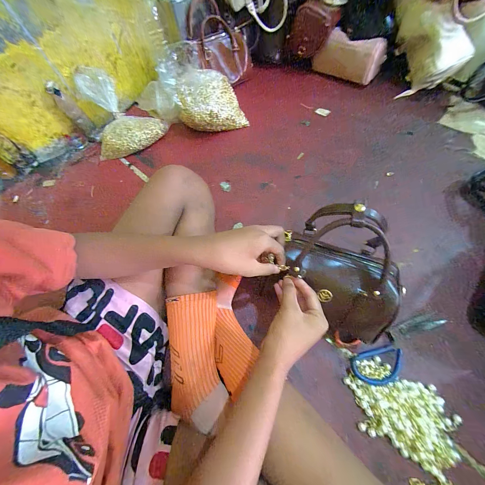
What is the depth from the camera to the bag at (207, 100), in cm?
69.8
